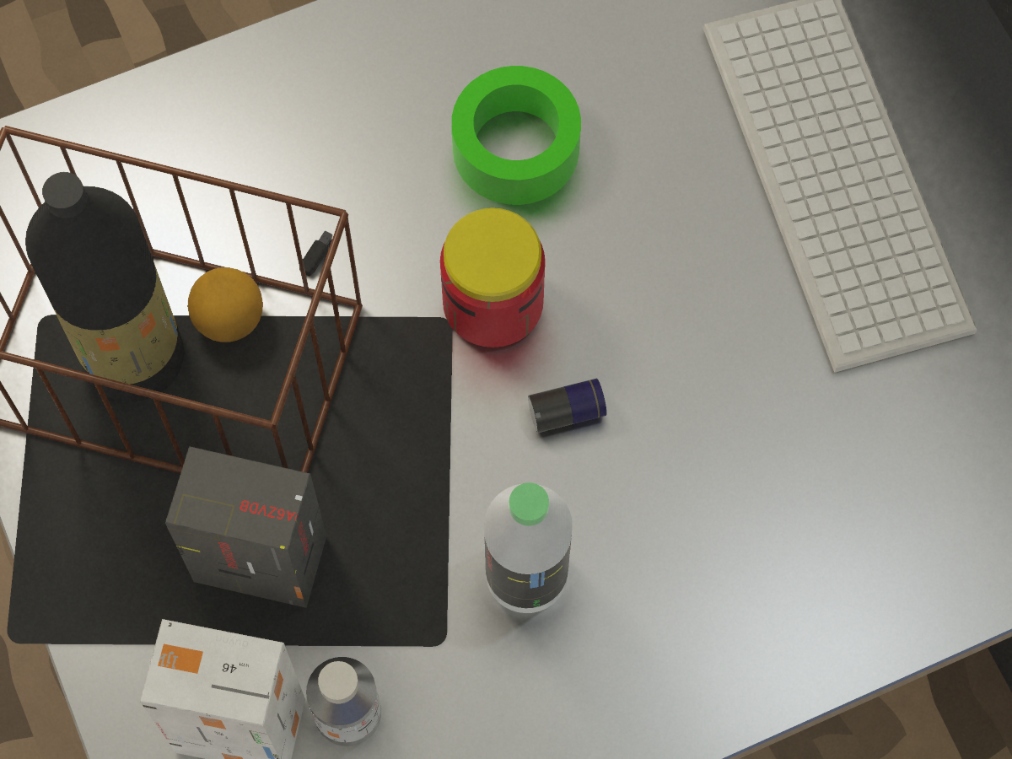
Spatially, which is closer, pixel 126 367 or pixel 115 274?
pixel 115 274

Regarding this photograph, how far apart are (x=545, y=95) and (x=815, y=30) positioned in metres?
0.265

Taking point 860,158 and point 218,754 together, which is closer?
point 218,754

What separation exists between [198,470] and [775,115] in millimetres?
634

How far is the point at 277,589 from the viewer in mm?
1685

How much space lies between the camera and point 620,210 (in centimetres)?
185.7

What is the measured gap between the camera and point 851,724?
8.594ft

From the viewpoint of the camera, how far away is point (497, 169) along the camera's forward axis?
1819 mm

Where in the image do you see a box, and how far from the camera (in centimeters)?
[223,693], 150.9 centimeters

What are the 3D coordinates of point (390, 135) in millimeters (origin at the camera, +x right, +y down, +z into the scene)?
(-105, -222, 1886)

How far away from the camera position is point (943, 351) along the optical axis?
180.6cm

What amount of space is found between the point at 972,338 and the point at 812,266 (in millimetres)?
153

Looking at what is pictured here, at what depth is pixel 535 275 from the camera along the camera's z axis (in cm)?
172.3

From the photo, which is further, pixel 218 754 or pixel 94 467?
pixel 94 467

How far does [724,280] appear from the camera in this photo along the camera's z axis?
1.831 m

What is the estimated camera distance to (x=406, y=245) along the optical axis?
1844 mm

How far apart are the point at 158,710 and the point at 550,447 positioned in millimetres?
426

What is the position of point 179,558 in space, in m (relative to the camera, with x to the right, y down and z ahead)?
(-0.273, 0.150, 1.734)
